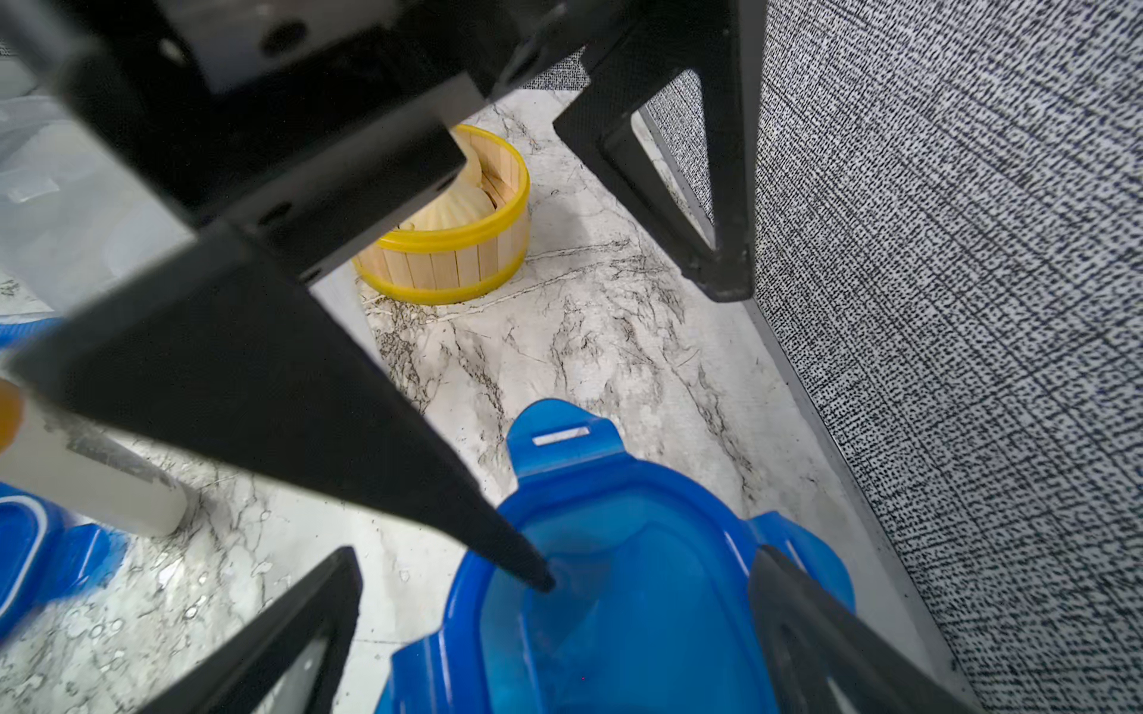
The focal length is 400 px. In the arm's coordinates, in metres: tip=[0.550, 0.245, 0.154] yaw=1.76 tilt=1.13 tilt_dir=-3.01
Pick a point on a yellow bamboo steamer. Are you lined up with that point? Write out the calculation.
Yellow bamboo steamer: at (446, 266)
Spot straight below the gripper: (527, 630)
Error right in the picture ~ -0.074 m
Error up in the picture ~ 0.212 m
Picture right, in the arm's axes = (cos(yaw), sin(yaw)) = (cos(1.76), sin(1.76)) = (-0.188, 0.982)
Picture up, in the arm's axes = (-sin(yaw), cos(yaw)) = (-0.982, -0.188)
Move = error right * picture right + error up * picture up = -0.074 * (-0.188, 0.982) + 0.212 * (-0.982, -0.188) = (-0.194, -0.113) m
New position = tip + move = (0.550, 0.245) + (-0.194, -0.113) = (0.356, 0.132) m
Distance to move = sqrt((-0.194)**2 + (-0.113)**2) = 0.225 m
Lined up (within 0.02 m)? 0.225 >= 0.02, so no
